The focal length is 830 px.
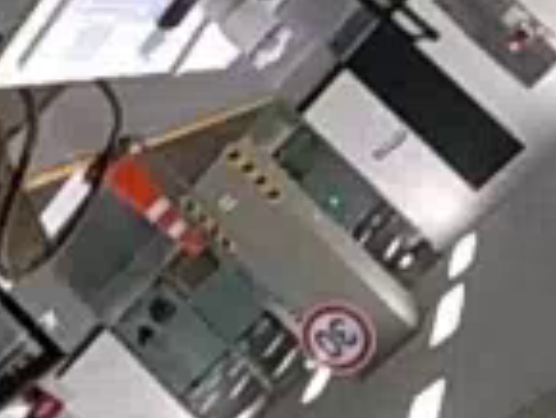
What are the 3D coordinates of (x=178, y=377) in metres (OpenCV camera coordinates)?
(-1.337, 2.223, 10.762)

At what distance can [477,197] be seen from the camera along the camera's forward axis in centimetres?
1000.7

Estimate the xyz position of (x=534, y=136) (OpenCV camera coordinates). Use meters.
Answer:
(2.819, -0.804, 9.746)

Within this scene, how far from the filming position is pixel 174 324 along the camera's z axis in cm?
1096.1

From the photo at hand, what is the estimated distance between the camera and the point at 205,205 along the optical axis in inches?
321.93

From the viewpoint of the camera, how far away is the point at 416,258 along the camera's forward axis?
33.743ft

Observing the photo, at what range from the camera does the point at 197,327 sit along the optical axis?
36.003 feet

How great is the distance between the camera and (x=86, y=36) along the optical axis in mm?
1275

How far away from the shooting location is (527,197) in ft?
29.73

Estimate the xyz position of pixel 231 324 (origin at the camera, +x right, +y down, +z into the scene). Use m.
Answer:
(-0.642, 1.523, 10.907)

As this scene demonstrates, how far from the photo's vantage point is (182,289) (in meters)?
11.02

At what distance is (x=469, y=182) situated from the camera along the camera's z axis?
9.99 meters
